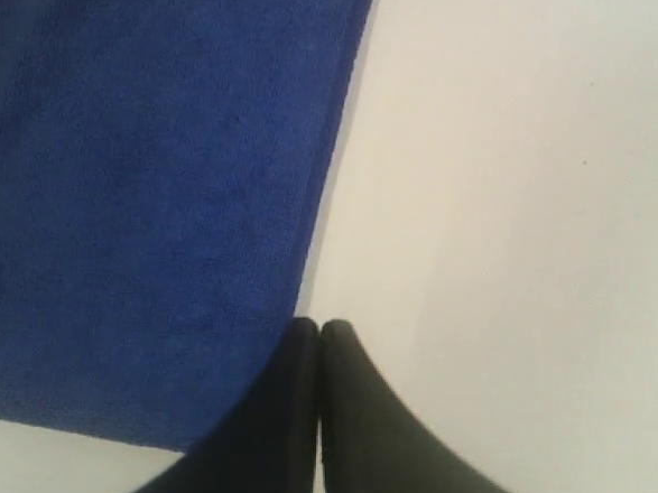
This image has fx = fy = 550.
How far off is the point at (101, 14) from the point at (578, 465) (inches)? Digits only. 9.3
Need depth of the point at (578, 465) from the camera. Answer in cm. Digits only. 21.5
